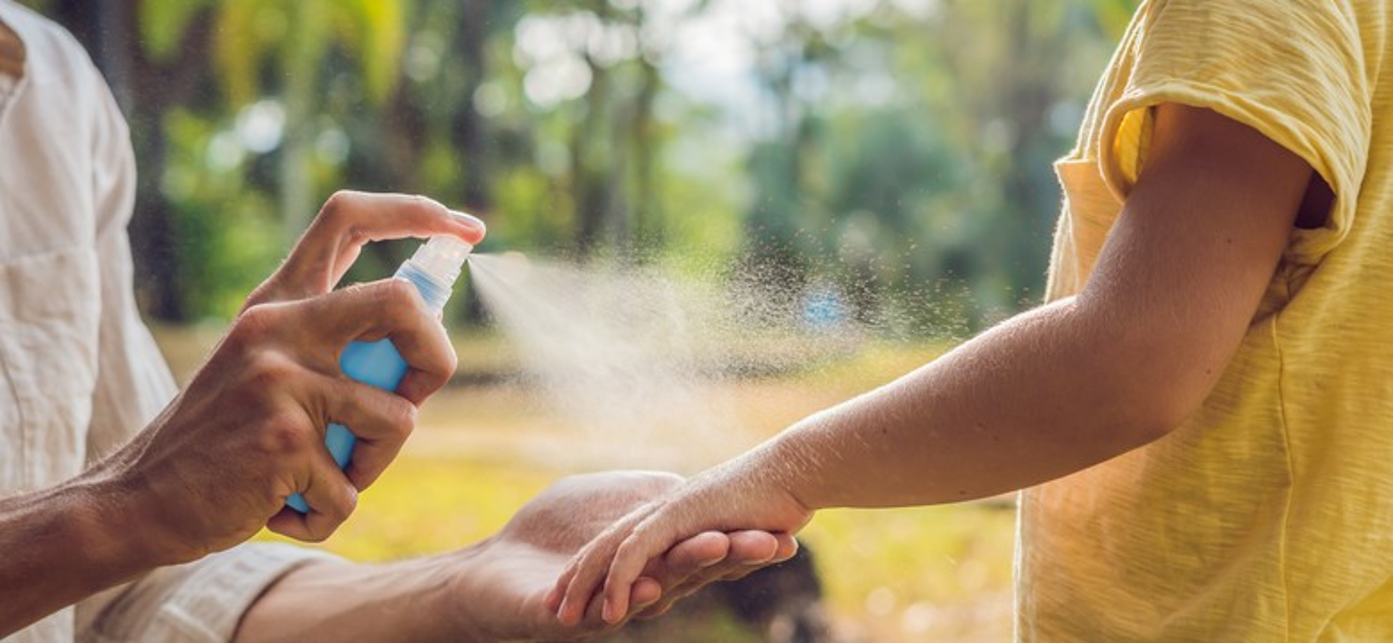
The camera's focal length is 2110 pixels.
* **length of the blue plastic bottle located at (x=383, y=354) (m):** 0.128
